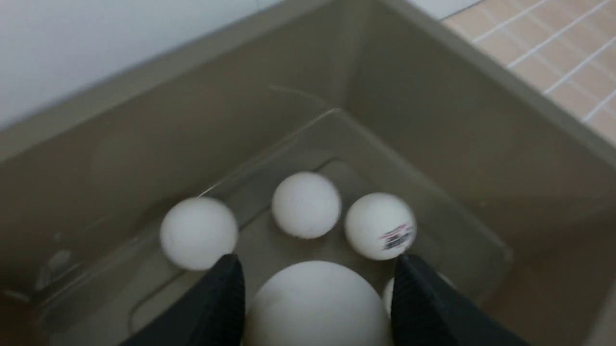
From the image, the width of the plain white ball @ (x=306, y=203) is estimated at 43 millimetres.
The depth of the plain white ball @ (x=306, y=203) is 258 millimetres.
